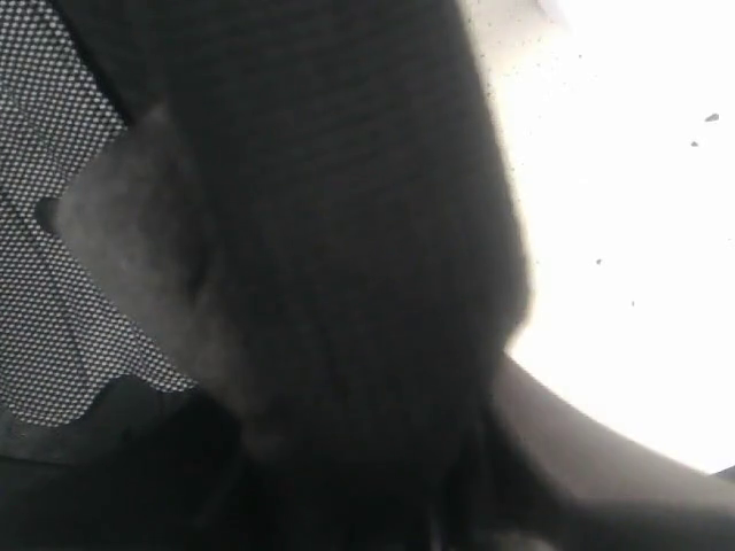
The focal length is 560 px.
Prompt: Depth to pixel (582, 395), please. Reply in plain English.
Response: Its depth is about 25.6 centimeters.

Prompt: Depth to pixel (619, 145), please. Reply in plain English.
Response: Its depth is about 21.4 centimeters.

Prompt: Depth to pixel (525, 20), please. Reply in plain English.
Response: Its depth is about 19.6 centimeters.

